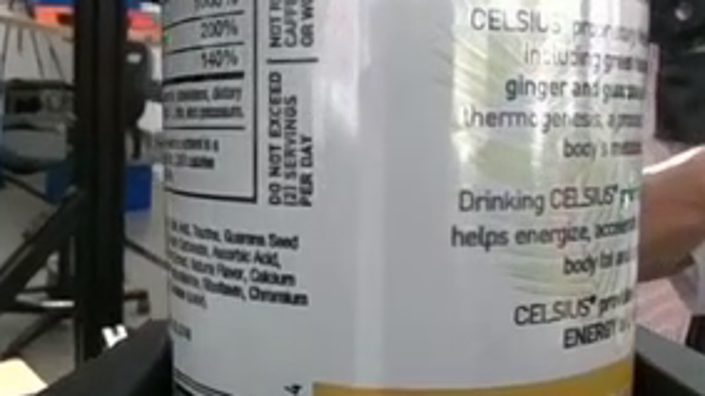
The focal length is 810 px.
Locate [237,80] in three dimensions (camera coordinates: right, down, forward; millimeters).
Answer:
(-12, -12, 83)

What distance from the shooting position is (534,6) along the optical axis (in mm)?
79

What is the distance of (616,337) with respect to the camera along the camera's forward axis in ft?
0.28

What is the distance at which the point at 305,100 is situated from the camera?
0.259 feet

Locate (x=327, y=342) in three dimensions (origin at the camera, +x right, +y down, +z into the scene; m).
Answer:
(-0.002, 0.014, 0.077)

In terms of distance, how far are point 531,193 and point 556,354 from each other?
16 millimetres

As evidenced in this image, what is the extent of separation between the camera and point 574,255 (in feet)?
0.26

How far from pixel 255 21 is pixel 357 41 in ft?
0.04

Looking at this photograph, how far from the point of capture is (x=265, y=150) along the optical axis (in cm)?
8.1

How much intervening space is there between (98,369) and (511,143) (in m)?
0.05

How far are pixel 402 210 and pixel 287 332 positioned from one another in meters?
0.02

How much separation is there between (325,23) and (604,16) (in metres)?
0.03

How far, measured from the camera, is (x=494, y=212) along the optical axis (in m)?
0.08

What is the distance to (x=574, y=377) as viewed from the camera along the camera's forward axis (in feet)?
0.26

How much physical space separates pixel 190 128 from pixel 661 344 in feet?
0.20

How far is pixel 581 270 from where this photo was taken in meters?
0.08

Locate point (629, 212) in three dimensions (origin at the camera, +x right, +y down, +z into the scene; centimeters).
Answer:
(2.9, 0.2, 8.7)

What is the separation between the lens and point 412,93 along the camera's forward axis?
0.252 ft
